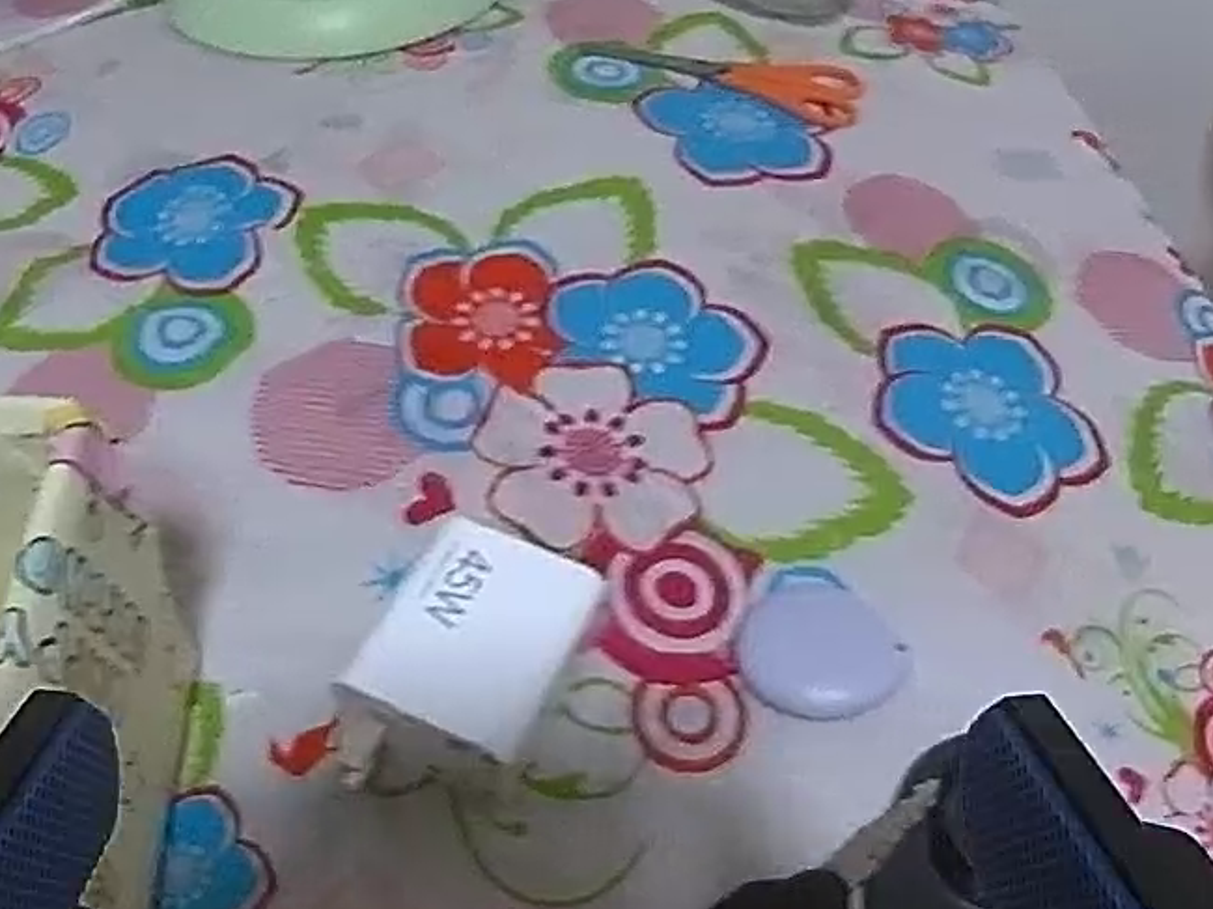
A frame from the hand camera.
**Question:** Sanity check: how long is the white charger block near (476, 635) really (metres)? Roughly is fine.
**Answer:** 0.06 metres

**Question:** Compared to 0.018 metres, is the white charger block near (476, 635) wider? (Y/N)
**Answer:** Y

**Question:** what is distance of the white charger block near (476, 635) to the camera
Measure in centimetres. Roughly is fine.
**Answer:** 26 centimetres

